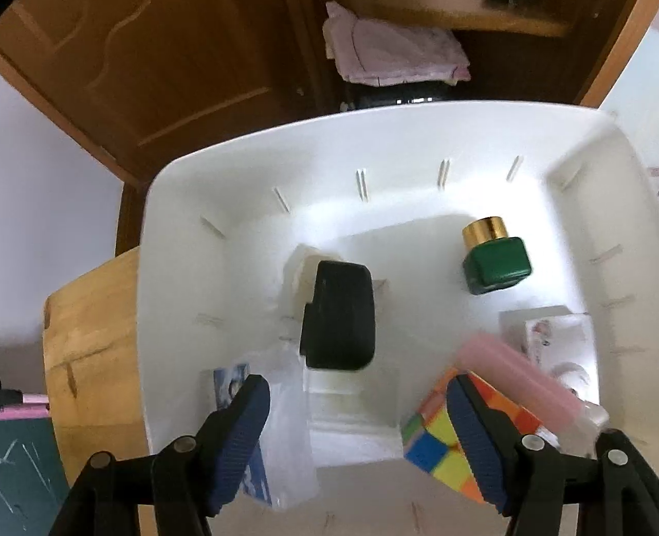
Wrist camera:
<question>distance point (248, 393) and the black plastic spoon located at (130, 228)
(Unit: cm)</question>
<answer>I can't see the black plastic spoon here.</answer>
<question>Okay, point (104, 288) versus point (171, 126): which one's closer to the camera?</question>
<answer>Point (104, 288) is nearer.</answer>
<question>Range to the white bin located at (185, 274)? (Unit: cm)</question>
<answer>It's 18.1 centimetres away.</answer>
